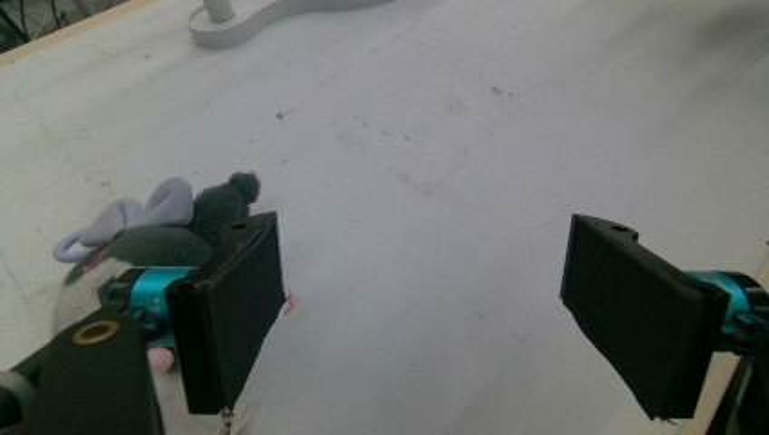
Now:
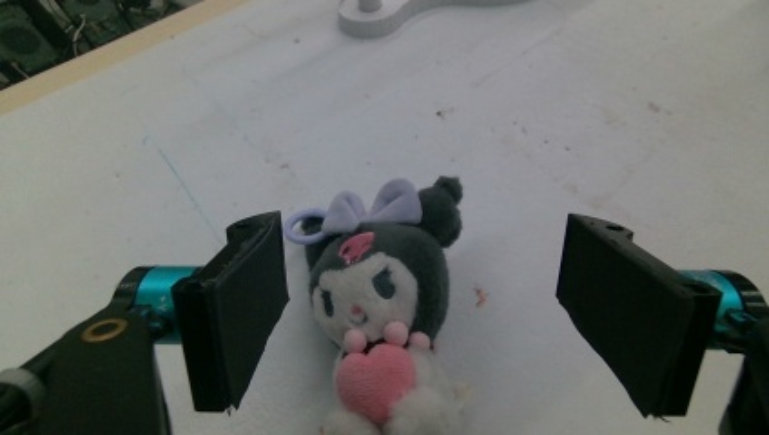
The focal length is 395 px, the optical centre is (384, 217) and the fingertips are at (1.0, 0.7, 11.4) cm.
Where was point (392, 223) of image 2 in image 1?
[152, 226]
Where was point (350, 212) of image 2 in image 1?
[118, 221]
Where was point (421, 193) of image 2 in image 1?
[204, 191]
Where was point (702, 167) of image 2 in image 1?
[539, 144]
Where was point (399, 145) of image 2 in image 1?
[232, 151]
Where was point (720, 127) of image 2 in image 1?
[559, 104]
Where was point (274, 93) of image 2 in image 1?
[111, 110]
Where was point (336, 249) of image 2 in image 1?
[87, 262]
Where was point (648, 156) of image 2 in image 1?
[487, 138]
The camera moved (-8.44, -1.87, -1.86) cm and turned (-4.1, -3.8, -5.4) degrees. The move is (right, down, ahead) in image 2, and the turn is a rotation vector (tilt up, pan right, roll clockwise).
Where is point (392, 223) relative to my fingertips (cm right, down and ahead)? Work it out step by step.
Same point in image 1: (152, 226)
Lens distortion: small
Corrected for the turn = (152, 226) rotated by (4.1, 3.8, 5.4) degrees = (187, 178)
Disparity in x = 187 - 392 = -205 px
Pixels from centre = 187 - 384 = -197 px
Depth = (focal length * move right - pixels from centre * move ahead) / disparity = (395 * (-8.44) - (-197) * (-1.86)) / (-205) = (-3333.8 - 366.42) / (-205) = -3700.22 / (-205) = 18.0 cm
Right of the camera = (x - centre x) * depth / focal length = (392 - 384) * 18.0 / 395 = 0.4 cm
Down from the camera = (y - centre y) * depth / focal length = (223 - 217) * 18.0 / 395 = 0.3 cm
From the fingertips = (right, down, depth) - fingertips = (0.4, 0.3, 18.0) - (1.0, 0.7, 11.4) = (-0.6, -0.4, 6.6) cm
Is that point where the fingertips would close? no
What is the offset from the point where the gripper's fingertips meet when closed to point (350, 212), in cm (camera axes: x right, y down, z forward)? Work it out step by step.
Same point in image 1: (118, 221)
Lens distortion: small
Corrected for the turn = (118, 221) rotated by (4.1, 3.8, 5.4) degrees = (156, 170)
Disparity in x = 156 - 350 = -194 px
Pixels from centre = 156 - 384 = -228 px
Depth = (focal length * move right - pixels from centre * move ahead) / disparity = (395 * (-8.44) - (-228) * (-1.86)) / (-194) = (-3333.8 - 424.08) / (-194) = -3757.88 / (-194) = 19.4 cm
Right of the camera = (x - centre x) * depth / focal length = (350 - 384) * 19.4 / 395 = -1.7 cm
Down from the camera = (y - centre y) * depth / focal length = (212 - 217) * 19.4 / 395 = -0.2 cm
From the fingertips = (right, down, depth) - fingertips = (-1.7, -0.2, 19.4) - (1.0, 0.7, 11.4) = (-2.7, -0.9, 8.0) cm
Is that point where the fingertips would close? no
